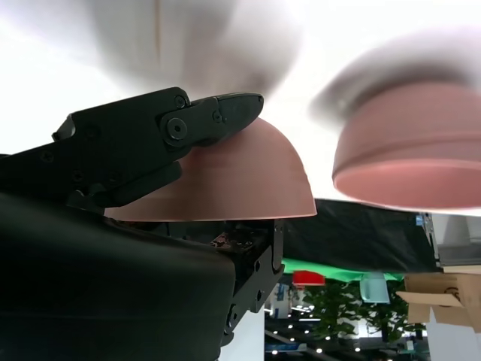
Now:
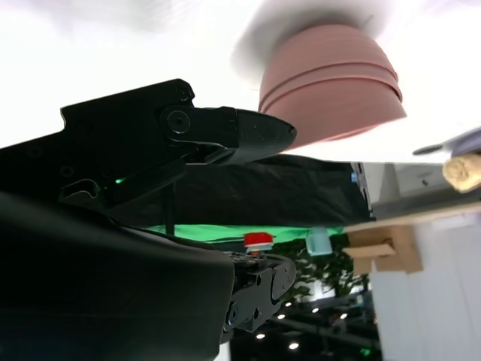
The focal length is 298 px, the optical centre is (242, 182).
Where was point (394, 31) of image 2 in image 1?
out of view
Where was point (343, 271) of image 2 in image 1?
[394, 312]
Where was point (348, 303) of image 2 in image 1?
[396, 348]
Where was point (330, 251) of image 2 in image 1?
[386, 300]
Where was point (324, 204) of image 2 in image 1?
[383, 248]
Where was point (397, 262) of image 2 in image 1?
[462, 316]
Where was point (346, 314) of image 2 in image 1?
[392, 359]
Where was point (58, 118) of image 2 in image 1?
hidden
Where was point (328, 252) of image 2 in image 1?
[385, 301]
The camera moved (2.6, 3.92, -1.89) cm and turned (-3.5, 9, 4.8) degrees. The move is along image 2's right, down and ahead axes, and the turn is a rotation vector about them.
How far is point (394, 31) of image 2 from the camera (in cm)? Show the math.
Match in image 1: out of view, so can't triangulate
Estimated depth ≈ 27.5 cm
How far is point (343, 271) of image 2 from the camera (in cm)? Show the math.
Match in image 1: (394, 312)
Lens distortion: small
Without the rotation = (394, 312) rotated by (3.5, -9, -4.8) degrees = (345, 273)
Shift in x = 345 − 343 = 2 px, too small to triangulate
Estimated depth ≈ 344.7 cm
